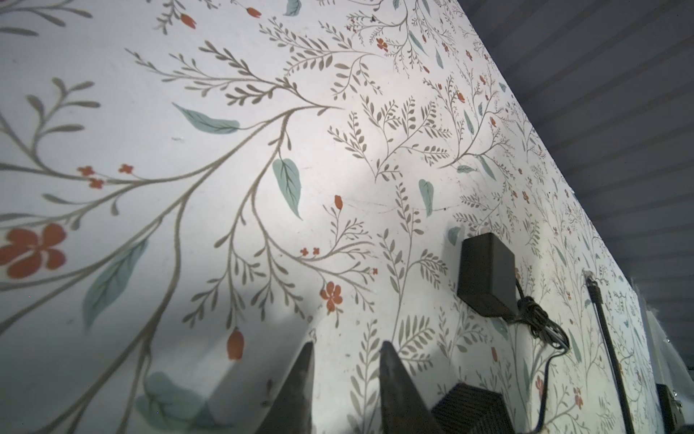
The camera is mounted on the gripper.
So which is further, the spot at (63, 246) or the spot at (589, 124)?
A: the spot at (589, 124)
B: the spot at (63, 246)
A: the spot at (589, 124)
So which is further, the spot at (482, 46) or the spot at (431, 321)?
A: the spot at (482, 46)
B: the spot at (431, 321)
A: the spot at (482, 46)
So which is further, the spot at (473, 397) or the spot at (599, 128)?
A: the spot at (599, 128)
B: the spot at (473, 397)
A: the spot at (599, 128)
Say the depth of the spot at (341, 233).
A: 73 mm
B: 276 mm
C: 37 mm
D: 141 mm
D: 141 mm
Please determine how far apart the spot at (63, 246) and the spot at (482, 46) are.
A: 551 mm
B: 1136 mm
A: 551 mm
